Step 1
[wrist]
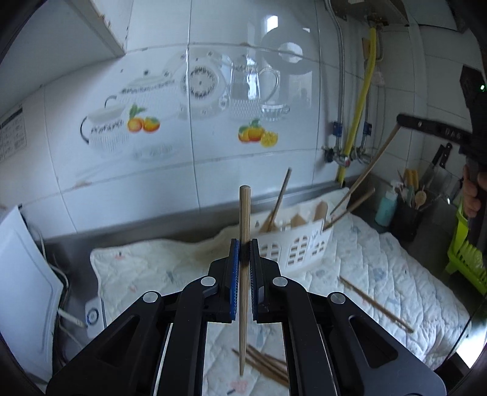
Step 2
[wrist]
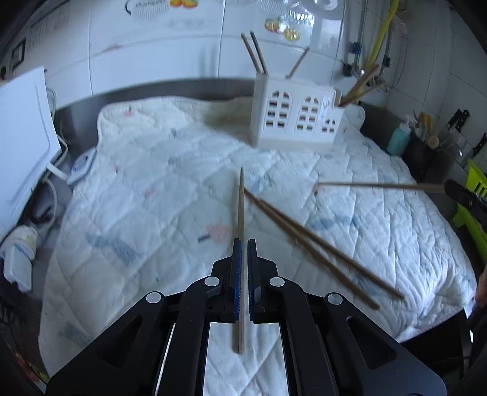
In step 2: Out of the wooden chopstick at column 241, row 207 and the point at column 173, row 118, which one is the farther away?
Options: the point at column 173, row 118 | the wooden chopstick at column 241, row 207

the point at column 173, row 118

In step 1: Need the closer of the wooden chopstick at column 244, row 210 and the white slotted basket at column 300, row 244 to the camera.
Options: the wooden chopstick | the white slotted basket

the wooden chopstick

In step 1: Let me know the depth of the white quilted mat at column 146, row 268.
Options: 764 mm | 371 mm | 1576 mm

371 mm

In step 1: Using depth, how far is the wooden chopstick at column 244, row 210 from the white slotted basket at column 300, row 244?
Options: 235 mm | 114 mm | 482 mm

235 mm

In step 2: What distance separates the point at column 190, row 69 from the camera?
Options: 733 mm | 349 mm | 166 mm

349 mm

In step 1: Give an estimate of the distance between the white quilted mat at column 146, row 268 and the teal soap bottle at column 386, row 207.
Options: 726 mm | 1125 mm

726 mm

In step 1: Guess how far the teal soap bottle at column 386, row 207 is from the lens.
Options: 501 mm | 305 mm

501 mm

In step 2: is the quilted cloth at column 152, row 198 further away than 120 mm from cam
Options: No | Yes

Yes

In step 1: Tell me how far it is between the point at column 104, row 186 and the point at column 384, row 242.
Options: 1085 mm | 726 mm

726 mm

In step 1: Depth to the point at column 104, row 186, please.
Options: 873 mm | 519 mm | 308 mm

308 mm

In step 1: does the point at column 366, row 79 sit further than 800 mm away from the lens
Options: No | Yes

No

